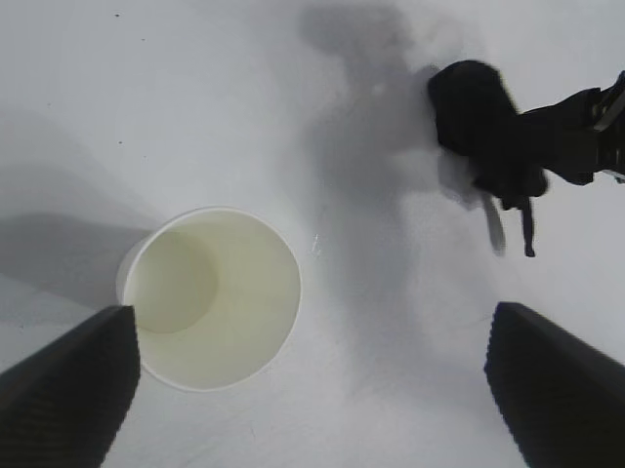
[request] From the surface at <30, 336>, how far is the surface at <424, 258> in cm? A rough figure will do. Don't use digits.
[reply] Twenty-four centimetres.
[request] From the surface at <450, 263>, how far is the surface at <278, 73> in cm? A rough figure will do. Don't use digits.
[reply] Eighteen centimetres.
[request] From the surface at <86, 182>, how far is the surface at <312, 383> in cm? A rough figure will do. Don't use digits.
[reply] Seventeen centimetres.
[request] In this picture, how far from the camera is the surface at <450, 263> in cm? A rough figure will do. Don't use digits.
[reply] Thirty-six centimetres.
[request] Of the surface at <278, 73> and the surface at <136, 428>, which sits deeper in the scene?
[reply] The surface at <278, 73>.
